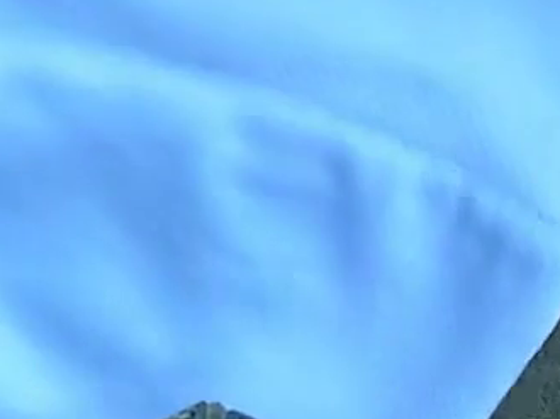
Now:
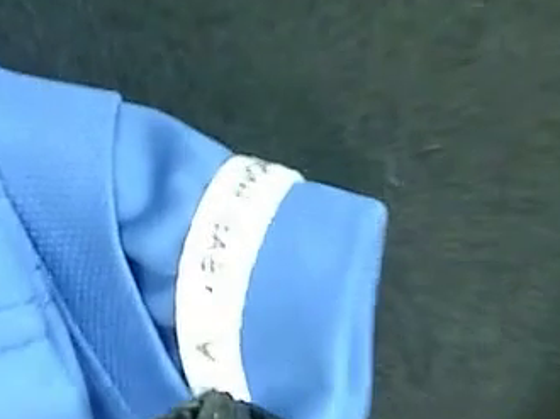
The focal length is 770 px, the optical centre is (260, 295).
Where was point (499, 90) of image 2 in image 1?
out of view
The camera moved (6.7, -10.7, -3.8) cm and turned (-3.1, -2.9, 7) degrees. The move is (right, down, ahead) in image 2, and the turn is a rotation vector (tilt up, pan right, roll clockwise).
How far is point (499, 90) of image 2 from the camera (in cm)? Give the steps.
Match in image 1: out of view, so can't triangulate
Depth ≈ 15.0 cm
